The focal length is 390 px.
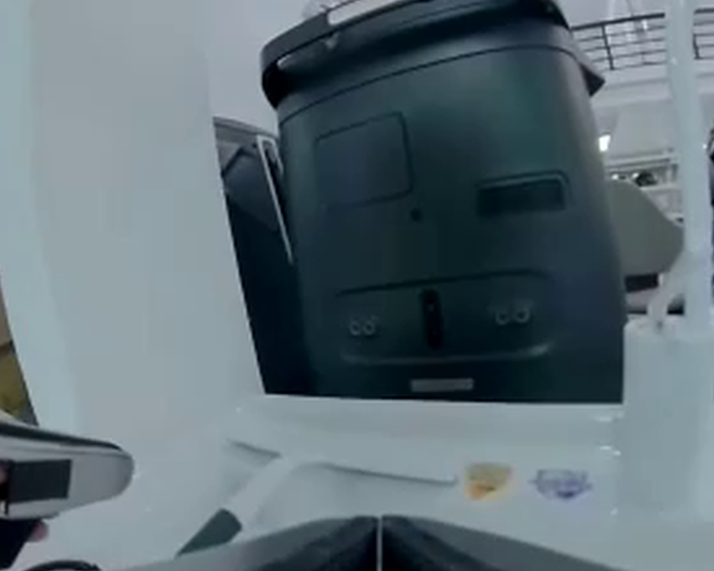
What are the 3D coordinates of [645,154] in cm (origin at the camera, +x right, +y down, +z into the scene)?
(398.5, -191.8, 459.5)

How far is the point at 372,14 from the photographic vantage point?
487mm

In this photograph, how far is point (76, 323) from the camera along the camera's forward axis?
1.086 feet

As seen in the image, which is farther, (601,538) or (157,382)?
(157,382)

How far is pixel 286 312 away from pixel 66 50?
0.745 meters

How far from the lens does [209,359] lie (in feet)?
1.507

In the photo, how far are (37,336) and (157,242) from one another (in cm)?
16.3

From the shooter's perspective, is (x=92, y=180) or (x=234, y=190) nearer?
(x=92, y=180)

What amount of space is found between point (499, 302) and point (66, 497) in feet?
1.660

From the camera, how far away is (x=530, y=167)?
1.598 ft

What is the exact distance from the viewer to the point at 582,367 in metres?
0.486

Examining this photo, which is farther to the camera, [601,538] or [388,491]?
[388,491]

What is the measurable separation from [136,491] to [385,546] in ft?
1.141

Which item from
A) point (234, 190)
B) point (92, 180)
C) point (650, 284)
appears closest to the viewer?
point (92, 180)

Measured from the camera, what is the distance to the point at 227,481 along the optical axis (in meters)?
0.337

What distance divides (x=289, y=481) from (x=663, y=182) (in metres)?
6.215

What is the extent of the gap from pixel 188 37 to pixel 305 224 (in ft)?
1.089

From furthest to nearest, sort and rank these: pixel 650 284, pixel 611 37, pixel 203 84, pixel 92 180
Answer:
pixel 611 37 > pixel 650 284 > pixel 203 84 > pixel 92 180

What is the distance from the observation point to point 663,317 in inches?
7.13

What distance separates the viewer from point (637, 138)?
4571 millimetres

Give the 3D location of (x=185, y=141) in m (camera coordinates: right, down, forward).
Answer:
(-0.213, -0.181, 0.461)

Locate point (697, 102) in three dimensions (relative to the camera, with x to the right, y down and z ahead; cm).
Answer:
(17.4, -10.0, 15.5)

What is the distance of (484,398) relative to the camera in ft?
1.764
